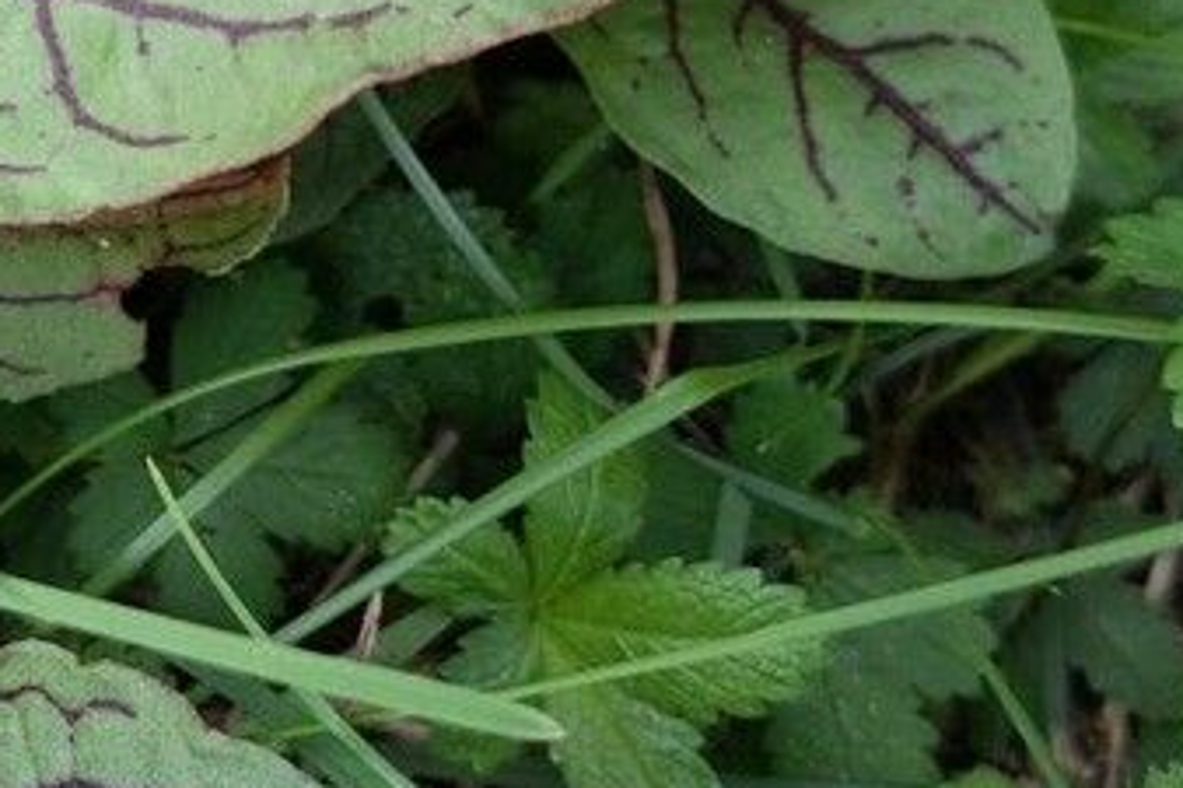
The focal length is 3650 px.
Q: Let me check the distance from point [488, 285] to the small green leaf located at [859, 82]. I need it in centimeters. Roughly is fine. Say it as you would aloud.
A: Three centimetres.
Q: what is distance of point [705, 120] to the camera
I need it in centimeters. Roughly is fine. Say it as you would aloud.
A: Twenty-five centimetres.
Q: Quick one: depth of the small green leaf located at [859, 82], in centimeters? Roughly is fine. Say it as you would aloud.
A: Twenty-five centimetres.
Q: Distance of point [1037, 635] from the lens, in centimeters? Roughly is fine. Say it as you would aloud.
A: Twenty-seven centimetres.
Q: What's the depth to point [960, 415], in centimeters? Roughly is fine. Say it as you would aloud.
A: Twenty-eight centimetres.
Q: I want to know how far point [488, 285] is from the camera. I need it in centimeters. Roughly is fine. Say it as you would aloud.
A: Twenty-six centimetres.
Q: Distance, point [960, 415] to point [1037, 635], in centimeters? Roughly is fine. Say it as you would aloud.
A: Two centimetres.
